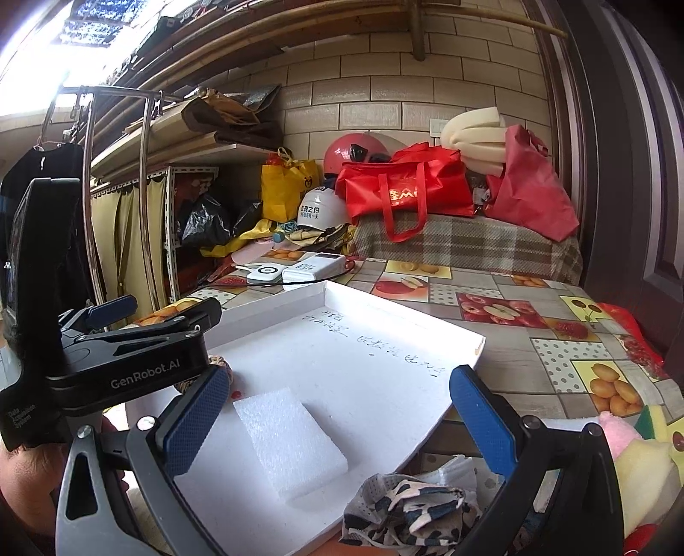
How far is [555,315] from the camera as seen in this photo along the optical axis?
0.36 metres

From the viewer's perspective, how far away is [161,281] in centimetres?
93.8

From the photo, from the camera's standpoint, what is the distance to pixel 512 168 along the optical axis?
0.56 meters

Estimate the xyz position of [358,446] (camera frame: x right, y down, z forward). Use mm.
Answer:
(15, 117, 173)

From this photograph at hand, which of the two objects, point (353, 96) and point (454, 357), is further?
point (353, 96)

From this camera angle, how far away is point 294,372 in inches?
10.07

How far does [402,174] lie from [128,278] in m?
1.40

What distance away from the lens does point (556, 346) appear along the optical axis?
0.28 meters

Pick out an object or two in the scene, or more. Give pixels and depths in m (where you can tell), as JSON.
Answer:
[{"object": "patterned face mask", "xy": [406, 509]}, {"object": "white foam block", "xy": [291, 441], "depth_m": 0.156}]

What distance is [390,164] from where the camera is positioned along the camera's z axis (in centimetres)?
71.0

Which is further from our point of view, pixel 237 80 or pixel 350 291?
pixel 237 80

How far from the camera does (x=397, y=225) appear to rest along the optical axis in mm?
726

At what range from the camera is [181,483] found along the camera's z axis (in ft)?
0.40

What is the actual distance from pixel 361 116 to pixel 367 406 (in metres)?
1.12

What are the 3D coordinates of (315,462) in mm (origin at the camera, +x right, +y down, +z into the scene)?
(-15, 109, 141)

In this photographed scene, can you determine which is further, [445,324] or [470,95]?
[470,95]

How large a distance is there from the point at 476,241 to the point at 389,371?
0.57 meters

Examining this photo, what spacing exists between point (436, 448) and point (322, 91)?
1.30 metres
